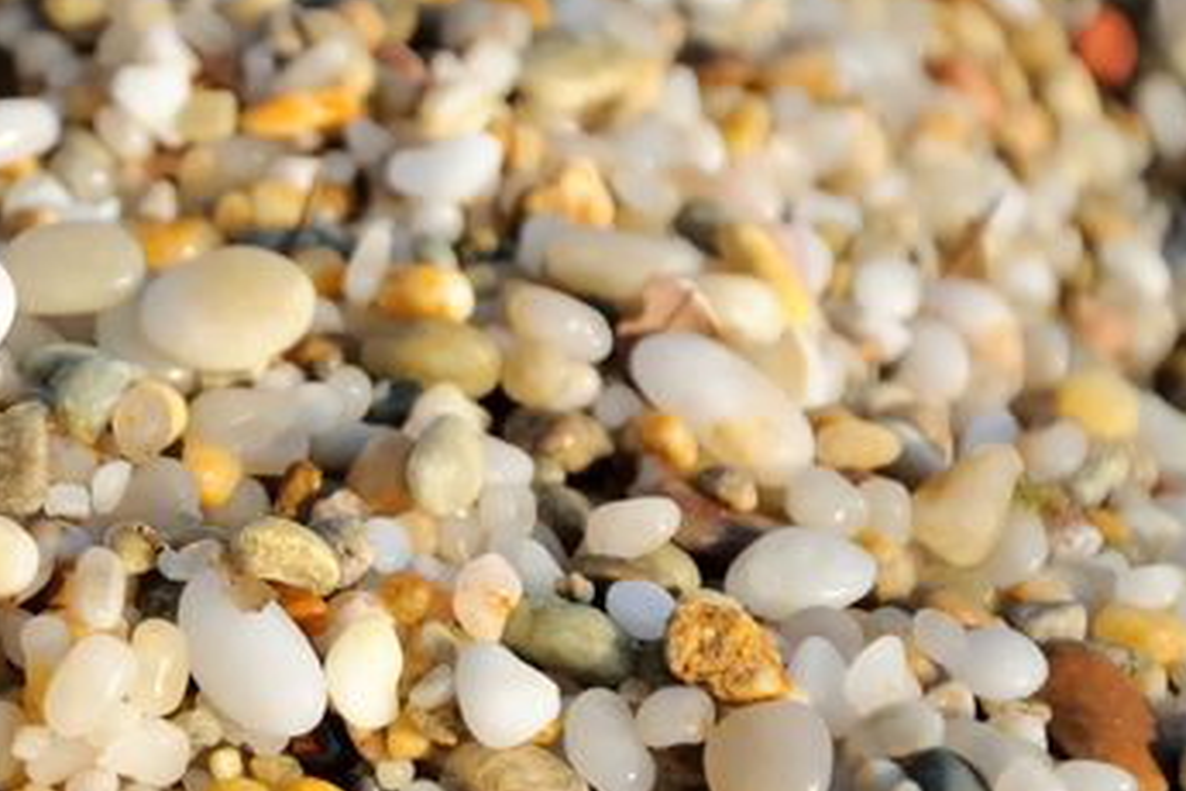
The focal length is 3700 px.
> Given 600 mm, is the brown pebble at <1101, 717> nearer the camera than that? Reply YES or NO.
YES
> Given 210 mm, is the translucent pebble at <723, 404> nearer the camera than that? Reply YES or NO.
NO
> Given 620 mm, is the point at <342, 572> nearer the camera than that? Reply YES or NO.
YES
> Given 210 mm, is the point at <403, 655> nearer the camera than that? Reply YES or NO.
NO
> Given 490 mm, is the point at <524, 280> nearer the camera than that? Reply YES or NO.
YES
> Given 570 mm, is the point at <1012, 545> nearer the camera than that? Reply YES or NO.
YES
